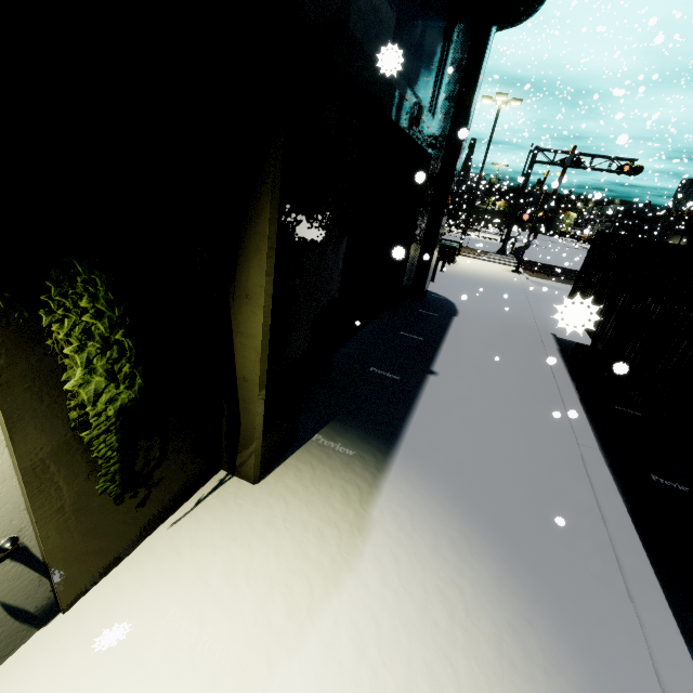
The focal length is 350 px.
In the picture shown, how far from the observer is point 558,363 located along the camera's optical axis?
29.8 feet

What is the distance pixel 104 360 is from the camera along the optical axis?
7.17 feet

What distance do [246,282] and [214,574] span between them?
8.63 ft

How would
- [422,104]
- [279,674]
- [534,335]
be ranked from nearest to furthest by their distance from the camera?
[279,674] → [422,104] → [534,335]

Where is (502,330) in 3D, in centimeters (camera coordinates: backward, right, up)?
(-1102, 498, 50)

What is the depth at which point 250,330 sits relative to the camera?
329 cm

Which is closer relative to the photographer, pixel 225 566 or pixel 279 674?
pixel 279 674

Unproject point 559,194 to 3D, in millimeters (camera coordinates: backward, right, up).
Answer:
(-21000, 12895, 9220)

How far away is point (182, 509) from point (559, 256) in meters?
51.5

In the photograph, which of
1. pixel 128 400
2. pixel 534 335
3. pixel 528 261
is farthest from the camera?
pixel 528 261

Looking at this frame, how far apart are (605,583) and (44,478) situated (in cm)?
512

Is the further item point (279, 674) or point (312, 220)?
point (312, 220)

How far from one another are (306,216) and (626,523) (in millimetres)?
5344

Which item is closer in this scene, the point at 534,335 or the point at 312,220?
the point at 312,220

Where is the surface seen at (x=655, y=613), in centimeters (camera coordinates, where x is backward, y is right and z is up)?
(-338, 301, -260)

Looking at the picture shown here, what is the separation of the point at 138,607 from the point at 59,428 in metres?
1.68

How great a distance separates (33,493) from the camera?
7.12 ft

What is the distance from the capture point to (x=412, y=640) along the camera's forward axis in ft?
9.42

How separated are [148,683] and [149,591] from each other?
0.63 m

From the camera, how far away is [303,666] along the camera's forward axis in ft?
8.54

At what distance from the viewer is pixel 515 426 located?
608 centimetres

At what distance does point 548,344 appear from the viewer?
10375mm

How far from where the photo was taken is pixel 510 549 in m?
3.81
